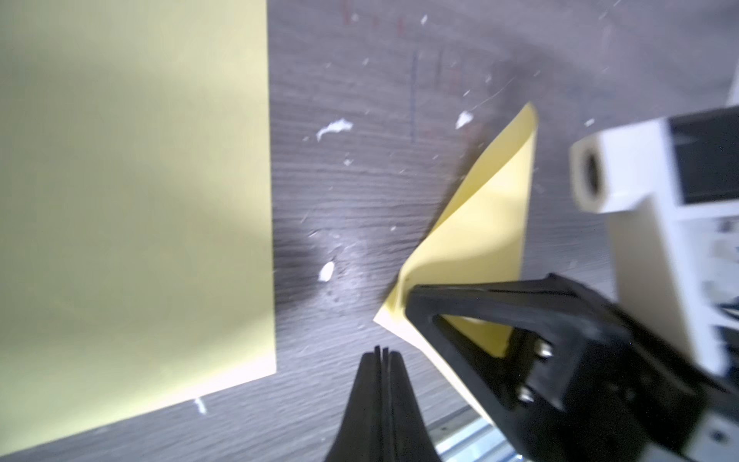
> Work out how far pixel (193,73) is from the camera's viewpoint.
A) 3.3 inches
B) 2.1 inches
A) 3.3 inches
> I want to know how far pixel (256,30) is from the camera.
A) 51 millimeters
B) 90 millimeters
B) 90 millimeters
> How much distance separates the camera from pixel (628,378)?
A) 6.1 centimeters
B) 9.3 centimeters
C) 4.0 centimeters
B) 9.3 centimeters
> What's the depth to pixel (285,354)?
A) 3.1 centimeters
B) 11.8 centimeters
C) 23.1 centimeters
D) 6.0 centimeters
B) 11.8 centimeters
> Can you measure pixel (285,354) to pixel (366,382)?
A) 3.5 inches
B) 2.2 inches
B) 2.2 inches
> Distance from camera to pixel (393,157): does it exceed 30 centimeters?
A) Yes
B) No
B) No
